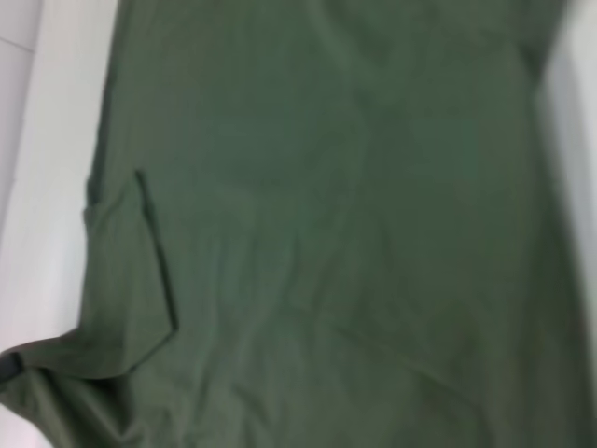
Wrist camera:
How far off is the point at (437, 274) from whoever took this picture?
28.2 centimetres
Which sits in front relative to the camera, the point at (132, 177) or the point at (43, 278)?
the point at (132, 177)
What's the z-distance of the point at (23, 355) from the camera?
56.8 centimetres
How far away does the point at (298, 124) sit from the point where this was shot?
38.9 centimetres
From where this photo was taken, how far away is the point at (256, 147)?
42.1 centimetres
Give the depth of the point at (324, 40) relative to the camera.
38.7 centimetres
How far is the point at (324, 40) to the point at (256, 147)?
9.1 centimetres
